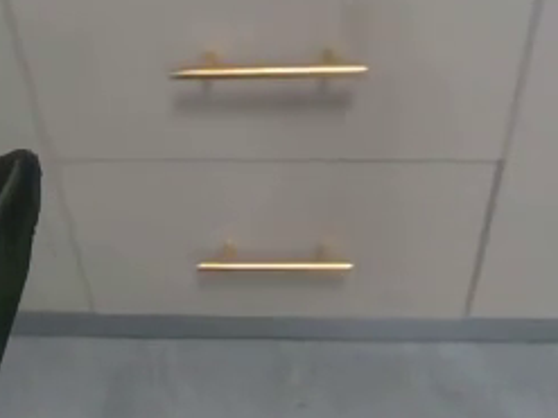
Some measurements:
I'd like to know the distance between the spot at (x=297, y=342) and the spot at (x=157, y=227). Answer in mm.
231 mm
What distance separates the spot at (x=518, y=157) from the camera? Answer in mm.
710 mm
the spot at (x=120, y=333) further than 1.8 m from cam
No
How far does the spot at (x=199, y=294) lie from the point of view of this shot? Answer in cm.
86.5 cm
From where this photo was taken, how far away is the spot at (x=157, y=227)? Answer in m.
0.775 m
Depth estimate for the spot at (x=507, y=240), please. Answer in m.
0.793 m
